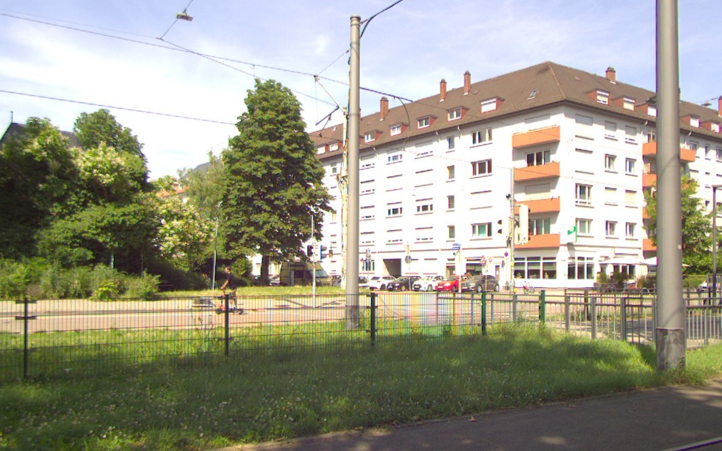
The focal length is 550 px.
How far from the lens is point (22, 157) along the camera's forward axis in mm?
30948

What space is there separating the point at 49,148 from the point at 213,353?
98.5ft

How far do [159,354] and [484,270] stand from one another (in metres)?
43.1

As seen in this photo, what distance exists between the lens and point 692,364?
764 cm

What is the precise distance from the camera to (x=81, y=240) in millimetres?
31143

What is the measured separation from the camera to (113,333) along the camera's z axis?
40.5 ft

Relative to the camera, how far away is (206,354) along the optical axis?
798 centimetres

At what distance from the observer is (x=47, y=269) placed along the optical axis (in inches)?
1081

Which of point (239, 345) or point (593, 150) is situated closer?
point (239, 345)

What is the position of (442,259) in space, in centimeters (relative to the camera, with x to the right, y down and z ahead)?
(813, 329, 5498)

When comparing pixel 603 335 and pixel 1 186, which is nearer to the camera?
pixel 603 335

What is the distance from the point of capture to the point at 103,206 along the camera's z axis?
30.1 metres

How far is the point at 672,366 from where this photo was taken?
744 cm

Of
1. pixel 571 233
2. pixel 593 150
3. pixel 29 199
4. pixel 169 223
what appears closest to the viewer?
pixel 169 223

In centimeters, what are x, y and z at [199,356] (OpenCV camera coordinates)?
(-239, 186, 795)

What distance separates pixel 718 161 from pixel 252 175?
50.2 metres

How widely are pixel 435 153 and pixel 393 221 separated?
337 inches

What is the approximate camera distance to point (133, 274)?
1253 inches

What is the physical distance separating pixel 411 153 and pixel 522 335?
49.2 meters

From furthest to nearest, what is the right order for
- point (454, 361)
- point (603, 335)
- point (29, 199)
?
point (29, 199) → point (603, 335) → point (454, 361)

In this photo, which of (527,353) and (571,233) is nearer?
(527,353)

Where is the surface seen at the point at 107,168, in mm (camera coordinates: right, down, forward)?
(-14510, -3130, 31465)

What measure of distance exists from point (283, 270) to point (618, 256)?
96.8 ft
